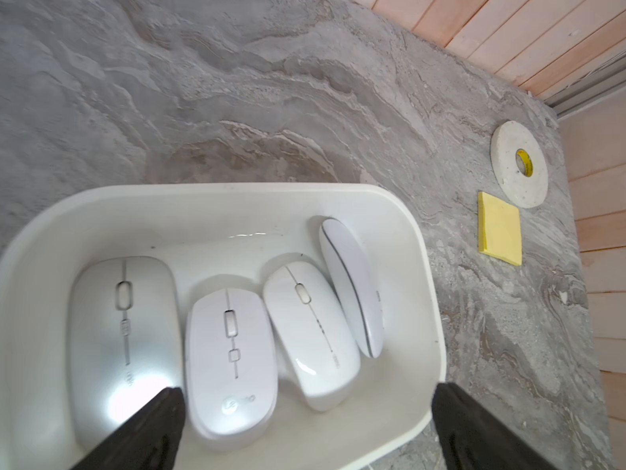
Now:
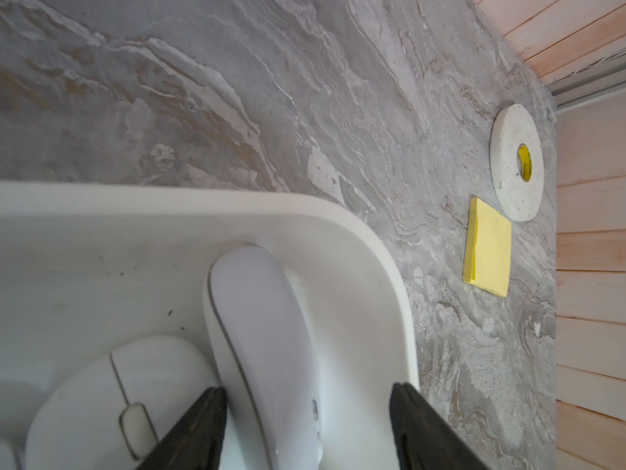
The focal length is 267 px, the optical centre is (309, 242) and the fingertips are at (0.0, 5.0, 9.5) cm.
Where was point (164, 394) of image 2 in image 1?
[309, 282]
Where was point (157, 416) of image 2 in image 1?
[308, 289]
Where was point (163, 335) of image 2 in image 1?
[303, 261]
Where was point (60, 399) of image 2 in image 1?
[272, 279]
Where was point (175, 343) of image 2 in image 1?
[308, 264]
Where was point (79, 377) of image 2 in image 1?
[274, 273]
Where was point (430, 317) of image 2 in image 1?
[453, 275]
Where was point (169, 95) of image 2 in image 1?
[292, 153]
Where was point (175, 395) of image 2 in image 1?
[313, 283]
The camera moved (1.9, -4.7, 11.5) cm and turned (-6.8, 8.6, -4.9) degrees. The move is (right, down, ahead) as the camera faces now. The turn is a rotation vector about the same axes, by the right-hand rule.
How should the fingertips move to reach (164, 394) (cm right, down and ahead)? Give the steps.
Same point in image 1: (309, 282)
Lens distortion: small
Without the rotation = (309, 282) rotated by (6.8, -8.6, 4.9) degrees = (267, 248)
Shift in y = 248 - 394 = -146 px
Pixels from centre = 248 - 242 = 6 px
Depth = (focal length * move down - pixels from centre * move ahead) / shift = (267 * (-4.7) - 6 * 11.5) / (-146) = (-1254.9 - 69) / (-146) = -1323.9 / (-146) = 9.1 cm
Right of the camera ≈ -4.9 cm
Down from the camera ≈ 4.8 cm
From the fingertips = (right, down, depth) - fingertips = (-4.9, 4.8, 9.1) - (0.0, 5.0, 9.5) = (-4.9, -0.2, -0.4) cm
Between the fingers? maybe
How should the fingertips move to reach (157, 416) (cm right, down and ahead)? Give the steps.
Same point in image 1: (308, 289)
Lens distortion: small
Without the rotation = (308, 289) rotated by (6.8, -8.6, 4.9) degrees = (265, 255)
Shift in y = 255 - 416 = -161 px
Pixels from centre = 255 - 242 = 13 px
Depth = (focal length * move down - pixels from centre * move ahead) / shift = (267 * (-4.7) - 13 * 11.5) / (-161) = (-1254.9 - 149.5) / (-161) = -1404.4 / (-161) = 8.7 cm
Right of the camera ≈ -5.0 cm
Down from the camera ≈ 5.3 cm
From the fingertips = (right, down, depth) - fingertips = (-5.0, 5.3, 8.7) - (0.0, 5.0, 9.5) = (-5.0, 0.3, -0.8) cm
Between the fingers? maybe
